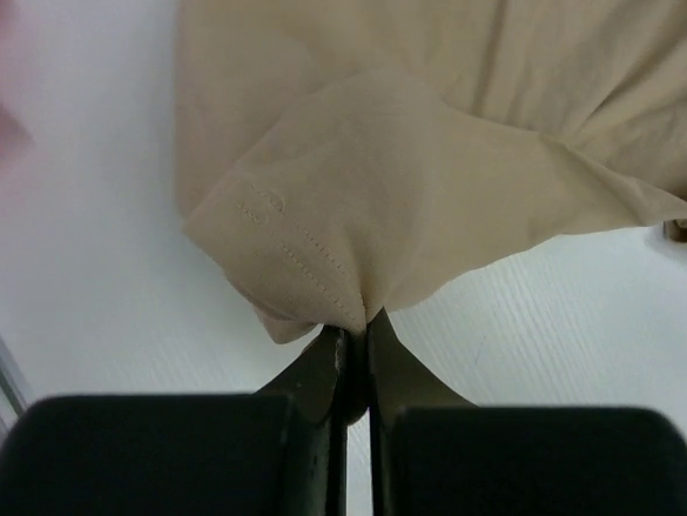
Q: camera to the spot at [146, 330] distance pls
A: 0.290 m
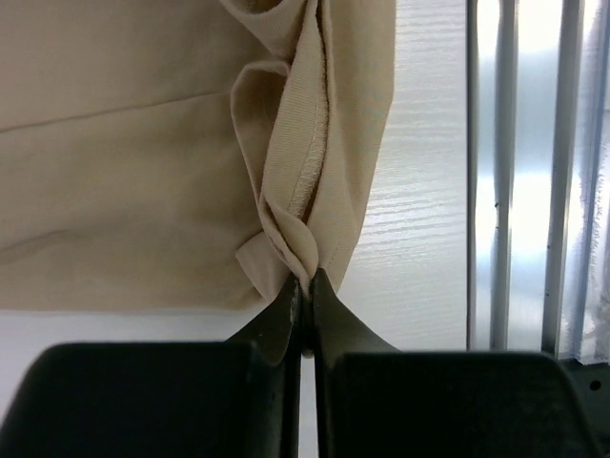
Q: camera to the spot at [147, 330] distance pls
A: 0.194 m
